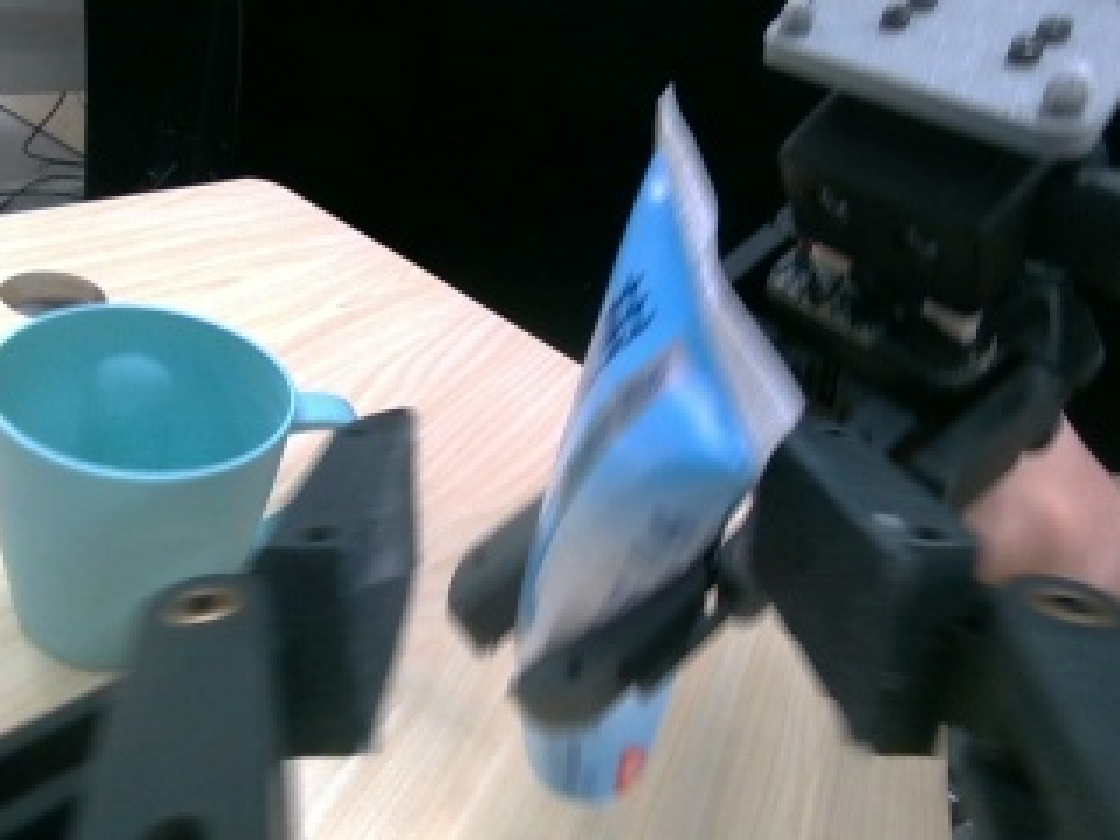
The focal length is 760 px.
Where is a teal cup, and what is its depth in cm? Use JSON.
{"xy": [141, 411], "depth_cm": 28.0}
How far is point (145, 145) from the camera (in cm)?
130.0
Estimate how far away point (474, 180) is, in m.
1.14
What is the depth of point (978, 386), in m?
0.14
